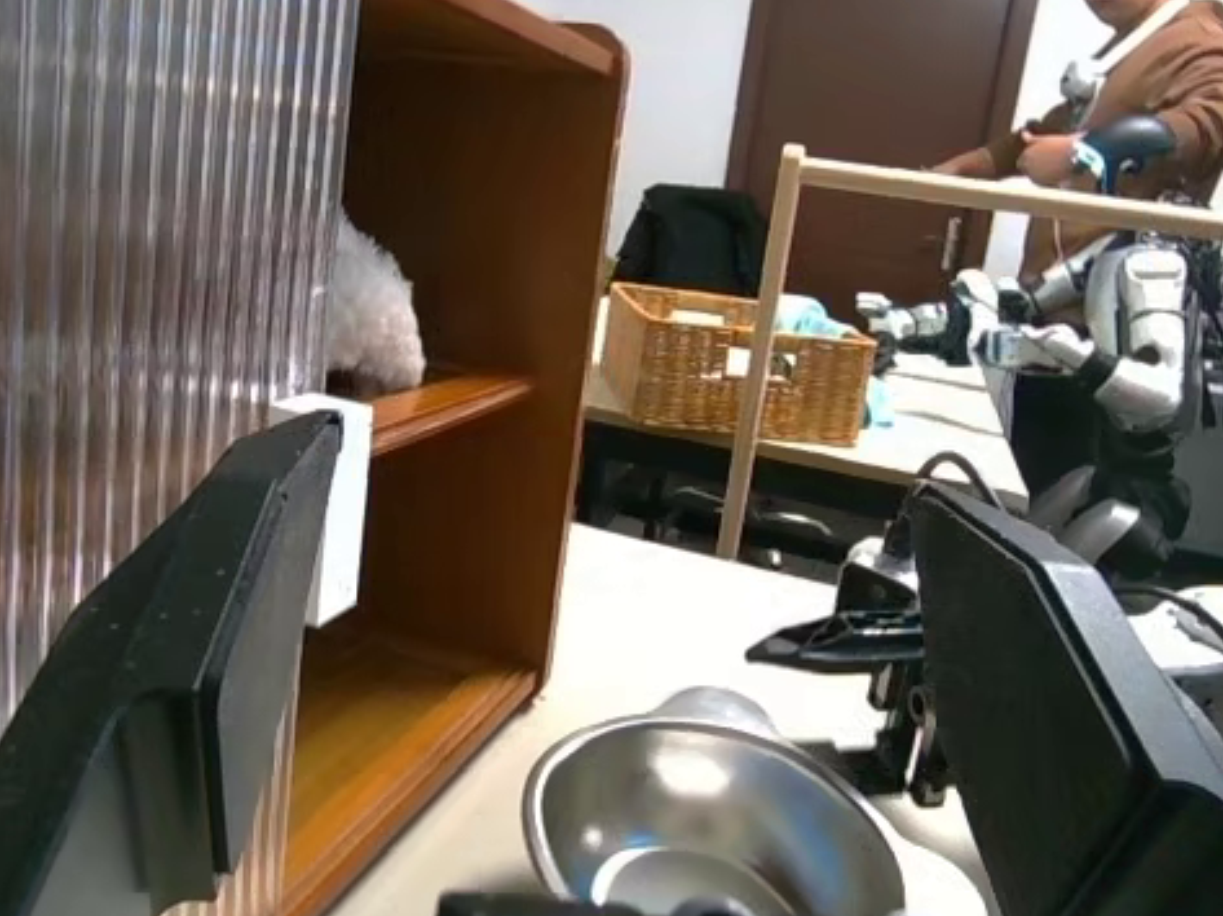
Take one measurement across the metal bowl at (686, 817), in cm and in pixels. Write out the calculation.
Actual size ≈ 14.0 cm
Edges: (527, 804), (888, 834)
Size in pixels = √((888 - 527)² + (834 - 804)²) = 362 px
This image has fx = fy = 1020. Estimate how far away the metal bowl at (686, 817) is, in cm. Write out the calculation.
Depth = focal length × actual size / size in pixels = 1020 × 14.0 / 362 = 39.4 cm
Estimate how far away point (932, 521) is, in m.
0.107
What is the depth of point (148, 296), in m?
0.241
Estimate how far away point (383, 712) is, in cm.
49.9
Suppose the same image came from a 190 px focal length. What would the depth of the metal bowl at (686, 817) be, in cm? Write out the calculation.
Depth = focal length × actual size / size in pixels = 190 × 14.0 / 362 = 7.3 cm
